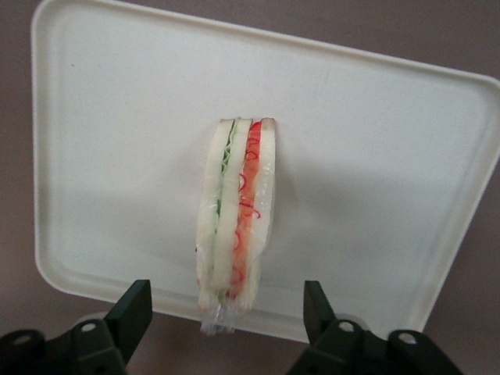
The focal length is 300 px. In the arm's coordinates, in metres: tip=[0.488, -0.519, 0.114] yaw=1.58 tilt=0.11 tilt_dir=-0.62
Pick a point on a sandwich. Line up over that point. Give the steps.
Sandwich: at (236, 215)
Where the gripper would land: (238, 249)
Error right in the picture ≈ -0.002 m
Error up in the picture ≈ 0.023 m
Picture right, in the arm's axes = (cos(yaw), sin(yaw)) = (cos(1.58), sin(1.58)) = (-0.009, 1.000)
Picture up, in the arm's axes = (-sin(yaw), cos(yaw)) = (-1.000, -0.009)
Move = error right × picture right + error up × picture up = -0.002 × (-0.009, 1.000) + 0.023 × (-1.000, -0.009) = (-0.023, -0.002) m
New position = tip + move = (0.488, -0.519) + (-0.023, -0.002) = (0.465, -0.521) m
Distance to move = √((-0.023)² + (-0.002)²) = 0.023 m
Already lined up (within 0.02 m)? 0.023 ≥ 0.02, so no
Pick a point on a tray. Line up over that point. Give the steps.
Tray: at (375, 141)
Where the gripper would land: (238, 249)
Error right in the picture ≈ 0.108 m
Error up in the picture ≈ 0.068 m
Picture right, in the arm's axes = (cos(yaw), sin(yaw)) = (cos(1.58), sin(1.58)) = (-0.009, 1.000)
Picture up, in the arm's axes = (-sin(yaw), cos(yaw)) = (-1.000, -0.009)
Move = error right × picture right + error up × picture up = 0.108 × (-0.009, 1.000) + 0.068 × (-1.000, -0.009) = (-0.069, 0.107) m
New position = tip + move = (0.488, -0.519) + (-0.069, 0.107) = (0.419, -0.412) m
Distance to move = √((-0.069)² + 0.107²) = 0.127 m
Already lined up (within 0.02 m)? 0.127 ≥ 0.02, so no
